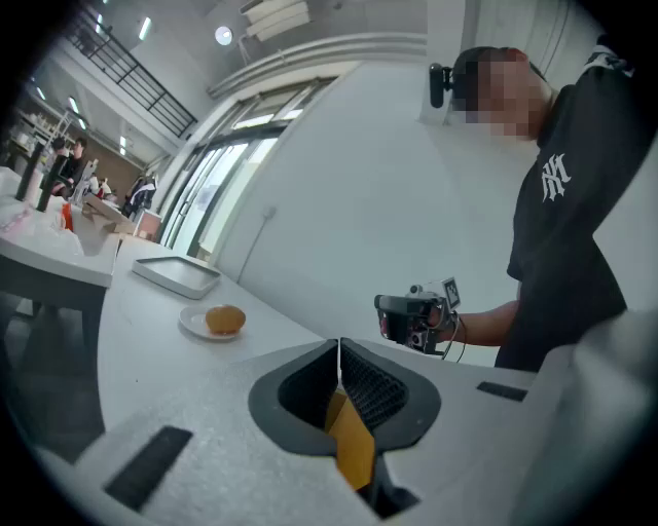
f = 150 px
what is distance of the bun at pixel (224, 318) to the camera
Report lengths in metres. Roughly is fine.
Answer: Looks like 0.32 metres.
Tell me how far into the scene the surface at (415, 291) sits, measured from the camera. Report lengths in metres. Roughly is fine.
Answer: That's 0.30 metres.
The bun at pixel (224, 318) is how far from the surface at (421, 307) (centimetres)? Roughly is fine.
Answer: Looks like 42 centimetres.
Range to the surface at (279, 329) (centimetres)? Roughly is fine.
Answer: About 51 centimetres from the camera.
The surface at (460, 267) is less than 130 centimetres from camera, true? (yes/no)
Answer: yes
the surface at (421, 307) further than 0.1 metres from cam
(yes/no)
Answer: yes
